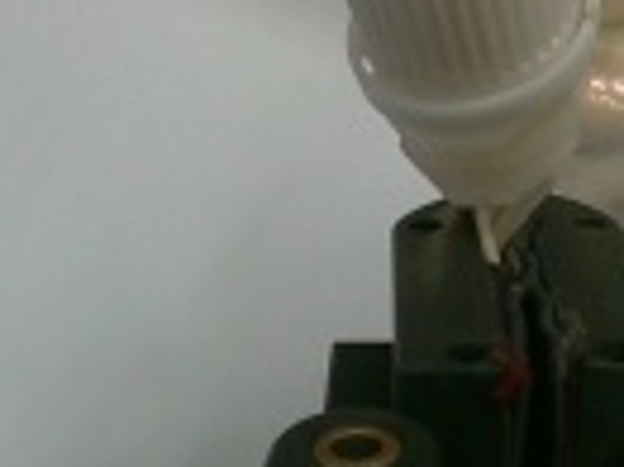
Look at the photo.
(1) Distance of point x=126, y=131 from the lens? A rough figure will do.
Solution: around 0.25 m
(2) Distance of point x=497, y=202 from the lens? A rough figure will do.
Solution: around 0.10 m
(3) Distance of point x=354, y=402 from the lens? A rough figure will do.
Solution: around 0.09 m
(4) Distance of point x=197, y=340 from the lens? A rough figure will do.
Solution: around 0.22 m
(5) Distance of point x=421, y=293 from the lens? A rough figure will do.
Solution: around 0.09 m
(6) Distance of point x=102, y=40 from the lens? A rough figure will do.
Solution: around 0.27 m
